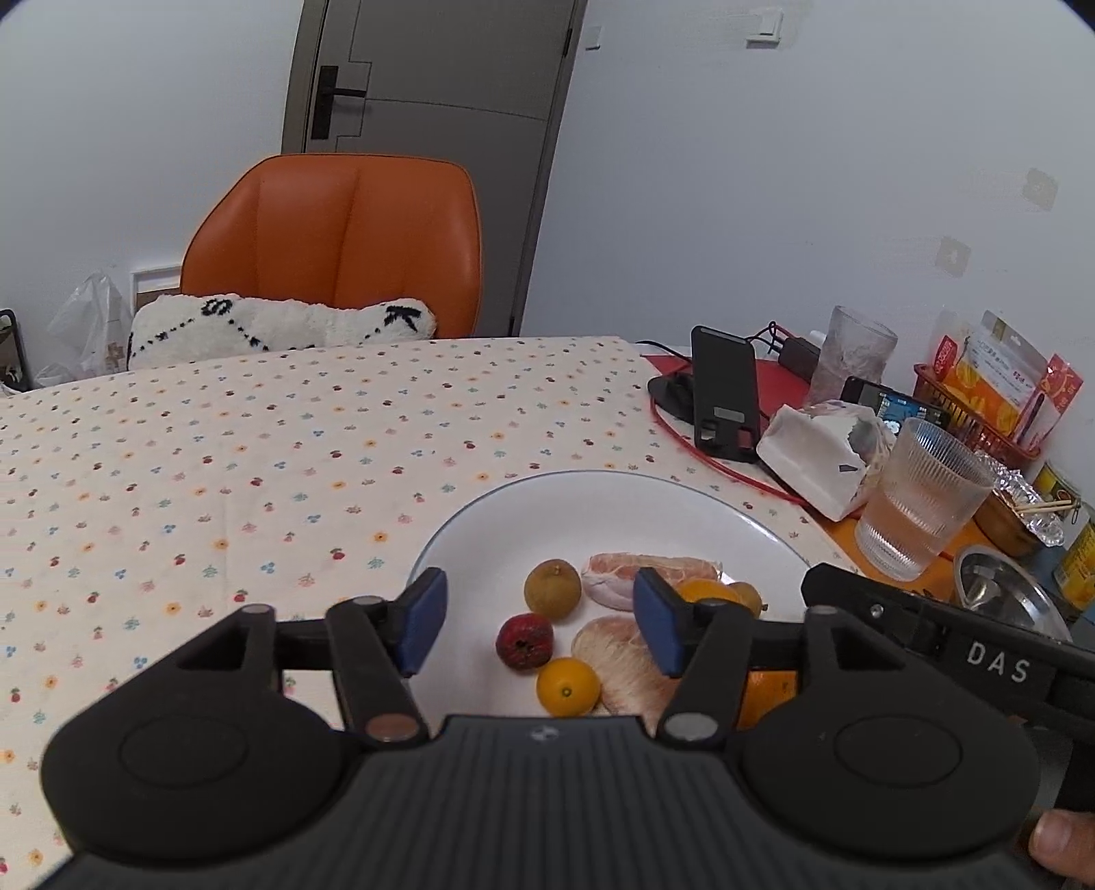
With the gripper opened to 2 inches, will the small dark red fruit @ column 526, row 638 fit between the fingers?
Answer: Yes.
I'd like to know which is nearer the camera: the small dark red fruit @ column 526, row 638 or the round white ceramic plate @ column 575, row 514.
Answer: The small dark red fruit is closest.
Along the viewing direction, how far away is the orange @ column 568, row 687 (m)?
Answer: It's about 0.178 metres away.
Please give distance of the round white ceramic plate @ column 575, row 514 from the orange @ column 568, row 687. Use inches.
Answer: That's roughly 4.0 inches.
